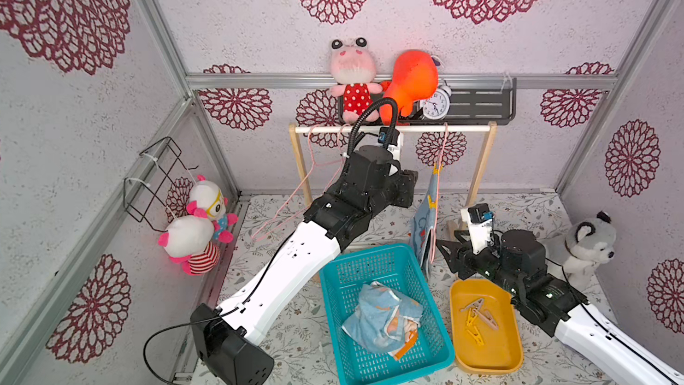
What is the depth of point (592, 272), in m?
0.929
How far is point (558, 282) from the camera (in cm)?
56.8
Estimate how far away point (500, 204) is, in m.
1.212
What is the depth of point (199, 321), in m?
0.440
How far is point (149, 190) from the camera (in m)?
0.771
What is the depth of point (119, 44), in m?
0.726
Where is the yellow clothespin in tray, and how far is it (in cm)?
(474, 333), 89.3 cm
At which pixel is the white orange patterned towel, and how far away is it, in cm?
(411, 328), 89.1 cm
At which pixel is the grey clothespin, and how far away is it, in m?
(476, 304), 0.948 m
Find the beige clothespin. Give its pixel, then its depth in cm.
(485, 315), 92.0 cm
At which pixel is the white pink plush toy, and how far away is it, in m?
(188, 241), 0.868 m
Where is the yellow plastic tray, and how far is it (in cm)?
(486, 327), 90.5 cm
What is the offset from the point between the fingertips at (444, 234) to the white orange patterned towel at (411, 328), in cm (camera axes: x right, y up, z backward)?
-6.1, -24.6, -14.3
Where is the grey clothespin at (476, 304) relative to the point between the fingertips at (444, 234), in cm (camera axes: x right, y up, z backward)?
12.5, -19.7, -20.0
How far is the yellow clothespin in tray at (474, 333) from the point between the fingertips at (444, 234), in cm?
31.5
